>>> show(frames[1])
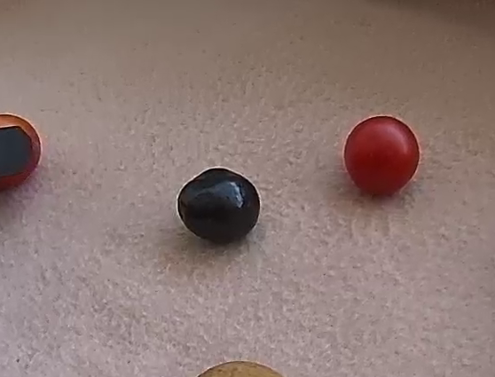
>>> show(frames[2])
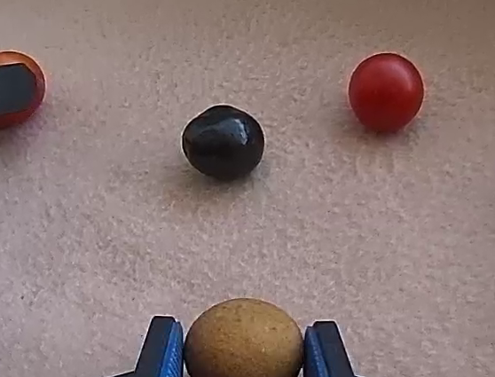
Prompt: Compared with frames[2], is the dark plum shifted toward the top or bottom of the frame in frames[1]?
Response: Bottom.

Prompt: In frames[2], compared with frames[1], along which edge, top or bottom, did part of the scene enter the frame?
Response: Bottom.

